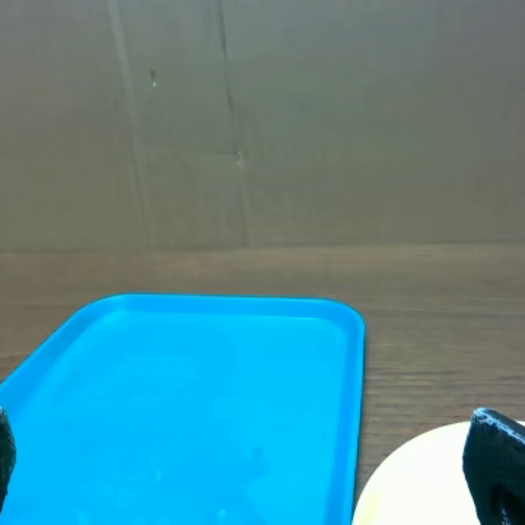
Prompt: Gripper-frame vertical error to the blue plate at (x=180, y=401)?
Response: Down 18.6 centimetres

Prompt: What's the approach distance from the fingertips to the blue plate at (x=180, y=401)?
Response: 22.2 centimetres

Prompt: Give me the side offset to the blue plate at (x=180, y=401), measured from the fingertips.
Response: Left 4.6 centimetres

